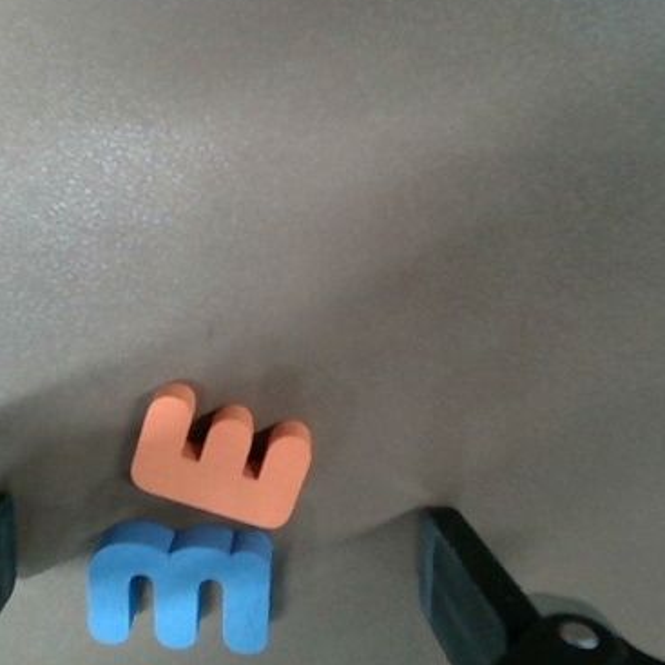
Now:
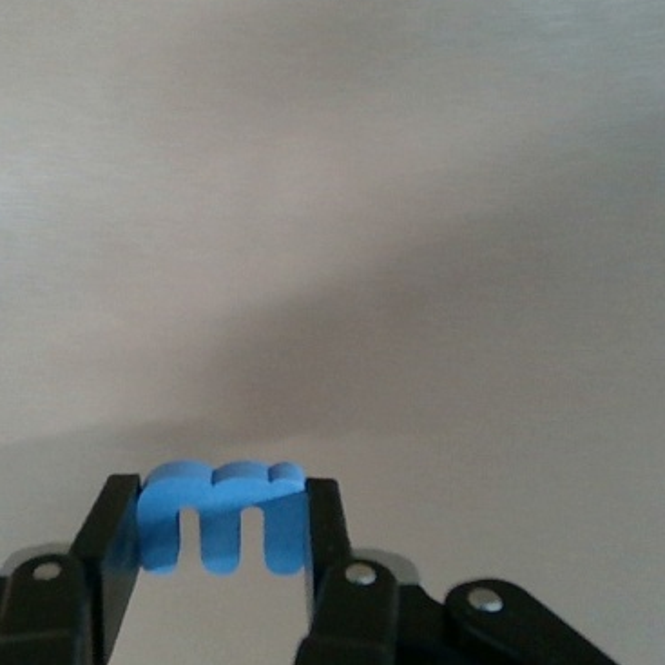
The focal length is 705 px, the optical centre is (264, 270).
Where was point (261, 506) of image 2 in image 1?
moved
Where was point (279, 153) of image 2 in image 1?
out of view
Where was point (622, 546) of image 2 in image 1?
out of view
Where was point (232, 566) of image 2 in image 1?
moved
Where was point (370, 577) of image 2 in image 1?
on the gripper
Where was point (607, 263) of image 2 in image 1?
out of view
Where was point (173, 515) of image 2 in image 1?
moved
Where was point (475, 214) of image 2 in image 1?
out of view
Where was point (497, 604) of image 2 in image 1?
on the gripper
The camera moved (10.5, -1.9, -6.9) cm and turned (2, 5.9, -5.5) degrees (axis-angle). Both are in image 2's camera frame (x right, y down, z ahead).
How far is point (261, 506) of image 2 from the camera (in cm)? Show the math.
In image 1: it moved, so can't triangulate
Depth by eye ≈ 14.7 cm
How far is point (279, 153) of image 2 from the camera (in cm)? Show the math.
In image 1: out of view, so can't triangulate
Depth by eye ≈ 19.0 cm
